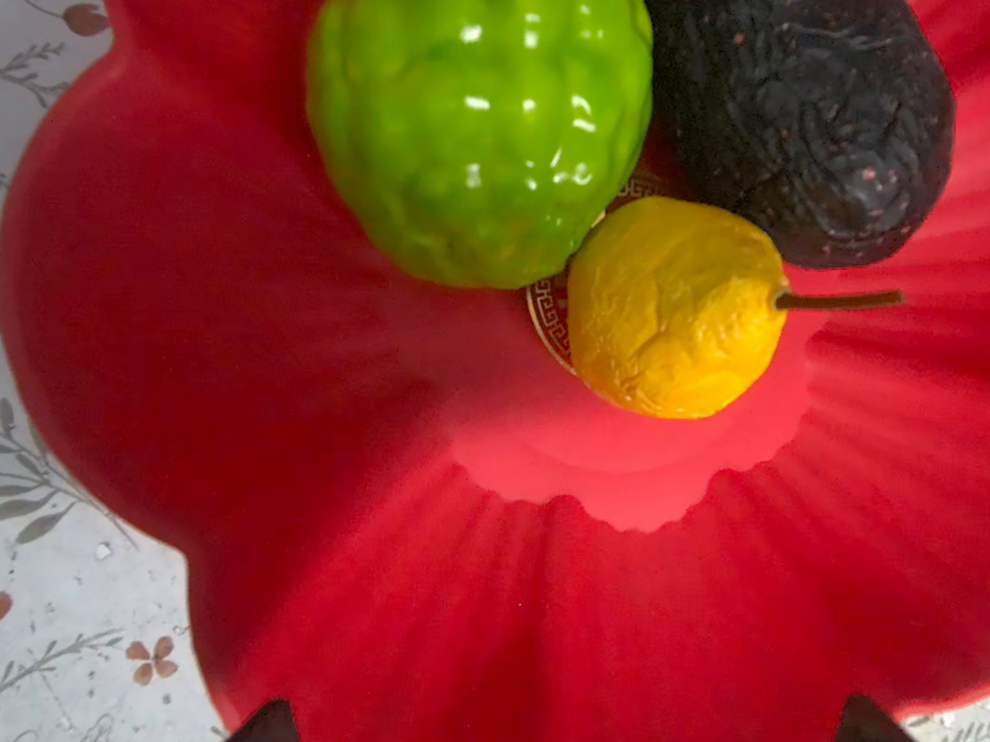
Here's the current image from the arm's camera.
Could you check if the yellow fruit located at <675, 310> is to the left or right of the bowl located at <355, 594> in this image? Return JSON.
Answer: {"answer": "right"}
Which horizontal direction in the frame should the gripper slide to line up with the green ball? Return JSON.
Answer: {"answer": "left"}
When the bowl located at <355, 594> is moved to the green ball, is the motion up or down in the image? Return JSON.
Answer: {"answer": "up"}
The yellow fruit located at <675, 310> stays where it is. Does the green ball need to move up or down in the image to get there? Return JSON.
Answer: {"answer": "down"}
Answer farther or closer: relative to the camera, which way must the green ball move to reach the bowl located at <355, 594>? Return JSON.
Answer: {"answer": "farther"}
